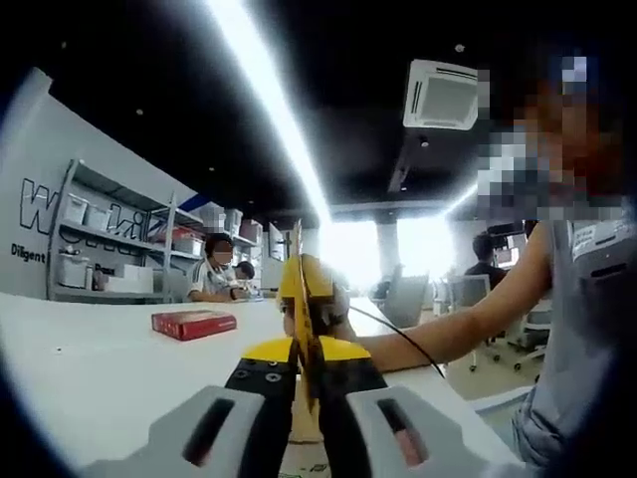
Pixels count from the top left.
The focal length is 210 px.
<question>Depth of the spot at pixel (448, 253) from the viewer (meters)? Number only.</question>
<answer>4.27</answer>
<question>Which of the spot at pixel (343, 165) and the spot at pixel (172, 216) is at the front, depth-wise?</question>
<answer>spot at pixel (172, 216)</answer>
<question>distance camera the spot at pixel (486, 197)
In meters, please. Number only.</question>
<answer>3.51</answer>
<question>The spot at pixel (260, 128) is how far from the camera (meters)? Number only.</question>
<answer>2.42</answer>
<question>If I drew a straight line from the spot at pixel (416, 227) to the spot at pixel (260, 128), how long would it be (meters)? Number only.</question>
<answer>4.10</answer>
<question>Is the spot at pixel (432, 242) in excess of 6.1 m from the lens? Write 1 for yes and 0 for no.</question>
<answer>0</answer>
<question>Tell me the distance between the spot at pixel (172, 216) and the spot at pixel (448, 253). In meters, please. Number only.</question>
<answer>5.45</answer>
